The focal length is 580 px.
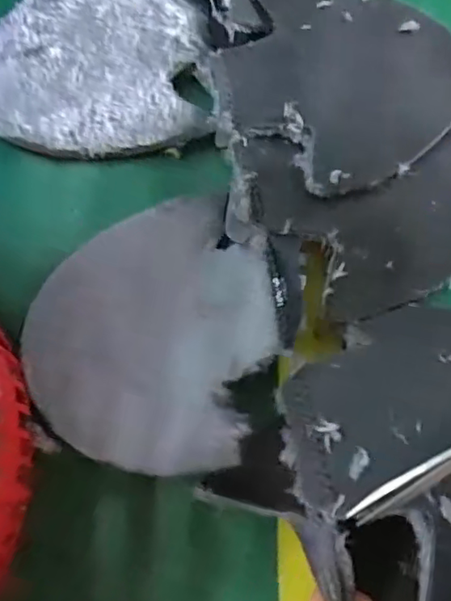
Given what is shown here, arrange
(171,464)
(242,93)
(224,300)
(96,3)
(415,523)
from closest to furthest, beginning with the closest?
1. (415,523)
2. (171,464)
3. (224,300)
4. (242,93)
5. (96,3)

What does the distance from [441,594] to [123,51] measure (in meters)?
0.47

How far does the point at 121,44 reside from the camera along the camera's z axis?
19.78 inches

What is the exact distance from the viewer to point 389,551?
13.33 inches

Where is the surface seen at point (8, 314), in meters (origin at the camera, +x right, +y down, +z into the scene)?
(-0.173, 0.011, 0.496)

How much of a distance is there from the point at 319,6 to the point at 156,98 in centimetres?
16.4

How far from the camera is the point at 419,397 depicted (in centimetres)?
33.4

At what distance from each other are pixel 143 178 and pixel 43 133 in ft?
0.29

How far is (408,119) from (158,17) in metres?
0.23

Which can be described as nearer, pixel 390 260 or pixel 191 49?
pixel 390 260

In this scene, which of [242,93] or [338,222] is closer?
[338,222]

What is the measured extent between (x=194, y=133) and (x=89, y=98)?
9.6 cm

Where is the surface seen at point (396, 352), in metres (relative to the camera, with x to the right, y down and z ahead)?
(0.109, 0.033, 0.357)

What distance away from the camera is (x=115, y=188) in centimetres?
50.3

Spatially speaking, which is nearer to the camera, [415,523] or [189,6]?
[415,523]

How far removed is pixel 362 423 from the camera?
33.1 cm

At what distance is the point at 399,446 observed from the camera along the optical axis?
321 mm

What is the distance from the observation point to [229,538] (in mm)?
402

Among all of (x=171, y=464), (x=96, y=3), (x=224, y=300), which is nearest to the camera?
(x=171, y=464)

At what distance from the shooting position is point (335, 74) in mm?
463

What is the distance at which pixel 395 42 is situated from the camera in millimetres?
475

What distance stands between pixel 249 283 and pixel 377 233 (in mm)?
106

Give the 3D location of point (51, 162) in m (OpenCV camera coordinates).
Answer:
(-0.148, -0.120, 0.521)
